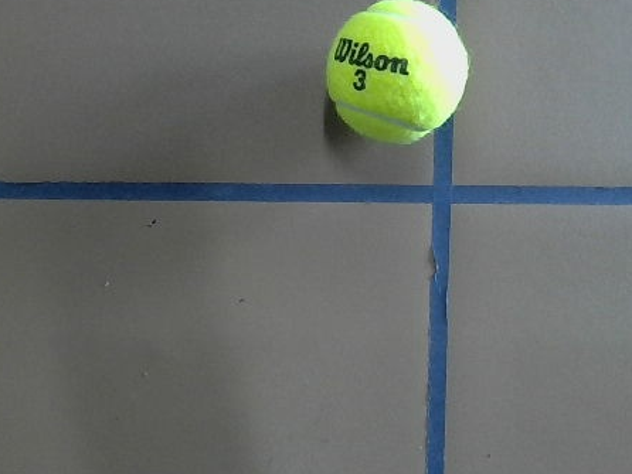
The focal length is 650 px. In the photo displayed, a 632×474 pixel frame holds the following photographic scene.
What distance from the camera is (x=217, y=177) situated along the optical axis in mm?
358

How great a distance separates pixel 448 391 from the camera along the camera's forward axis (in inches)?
14.53

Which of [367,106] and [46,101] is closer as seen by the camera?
[367,106]

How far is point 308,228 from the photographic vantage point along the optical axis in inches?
14.21

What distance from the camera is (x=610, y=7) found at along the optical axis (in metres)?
0.36

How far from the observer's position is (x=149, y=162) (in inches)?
14.01

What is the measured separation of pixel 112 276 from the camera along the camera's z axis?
35.9cm

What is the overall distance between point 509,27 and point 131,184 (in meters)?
0.22

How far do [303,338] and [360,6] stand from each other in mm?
185

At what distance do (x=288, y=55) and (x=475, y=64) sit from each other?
0.335 feet

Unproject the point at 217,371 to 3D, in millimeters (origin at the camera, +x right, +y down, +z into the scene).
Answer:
(-55, 75, 364)

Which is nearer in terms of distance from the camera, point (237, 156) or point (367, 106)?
point (367, 106)

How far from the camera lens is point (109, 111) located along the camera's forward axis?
35.4 centimetres

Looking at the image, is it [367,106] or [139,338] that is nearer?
[367,106]

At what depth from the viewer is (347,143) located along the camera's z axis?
0.36m

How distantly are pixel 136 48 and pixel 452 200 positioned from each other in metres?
0.19

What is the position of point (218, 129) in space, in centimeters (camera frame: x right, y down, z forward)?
(-5.3, -5.9, 35.6)

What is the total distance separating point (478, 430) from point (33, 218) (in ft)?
0.90

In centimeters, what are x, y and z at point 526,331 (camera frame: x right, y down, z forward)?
(11.7, 5.3, 36.8)

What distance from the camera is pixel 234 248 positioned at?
0.36m

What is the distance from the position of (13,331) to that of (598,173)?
13.16 inches
